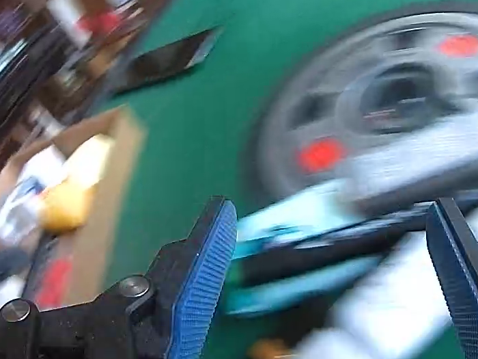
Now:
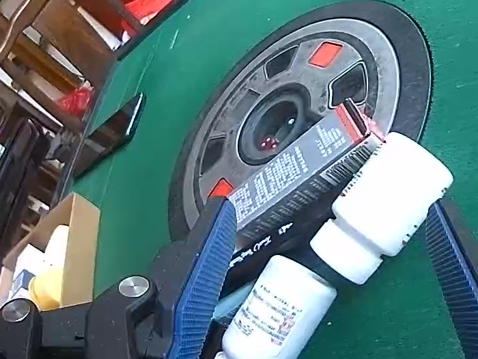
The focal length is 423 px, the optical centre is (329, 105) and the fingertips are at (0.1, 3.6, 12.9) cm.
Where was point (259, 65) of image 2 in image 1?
[377, 35]
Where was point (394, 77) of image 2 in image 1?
out of view
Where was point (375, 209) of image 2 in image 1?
out of view
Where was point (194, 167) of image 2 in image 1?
[281, 119]
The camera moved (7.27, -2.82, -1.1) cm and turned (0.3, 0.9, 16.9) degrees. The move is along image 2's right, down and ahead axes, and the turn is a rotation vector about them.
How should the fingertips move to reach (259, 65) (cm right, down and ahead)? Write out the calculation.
Match in image 1: (377, 35)
Lens distortion: small
Corrected for the turn = (377, 35) rotated by (-0.3, -0.9, -16.9) degrees = (348, 27)
Disparity in x = 348 − 259 = 89 px
Pixels from centre = 348 − 329 = 19 px
Depth = (focal length × move right − pixels from centre × move ahead) / disparity = (423 × 7.27 − 19 × (-1.1)) / 89 = (3075.21 − (-20.9)) / 89 = 3096.11 / 89 = 34.8 cm
Right of the camera = (x − centre x) × depth / focal length = (259 − 329) × 34.8 / 423 = -5.8 cm
Down from the camera = (y − centre y) × depth / focal length = (65 − 105) × 34.8 / 423 = -3.3 cm
From the fingertips = (right, down, depth) − fingertips = (-5.8, -3.3, 34.8) − (0.1, 3.6, 12.9) = (-5.9, -6.9, 21.9) cm
Would the fingertips close on that exact spot? no
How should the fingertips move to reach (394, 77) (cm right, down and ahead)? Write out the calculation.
Match in image 1: out of view, so can't triangulate
Estimated depth ≈ 24.3 cm
Right of the camera = (x − centre x) × depth / focal length = (394 − 329) × 24.3 / 423 = 3.7 cm
Down from the camera = (y − centre y) × depth / focal length = (77 − 105) × 24.3 / 423 = -1.6 cm
From the fingertips = (right, down, depth) − fingertips = (3.7, -1.6, 24.3) − (0.1, 3.6, 12.9) = (3.6, -5.2, 11.4) cm
Would the fingertips close on that exact spot? no
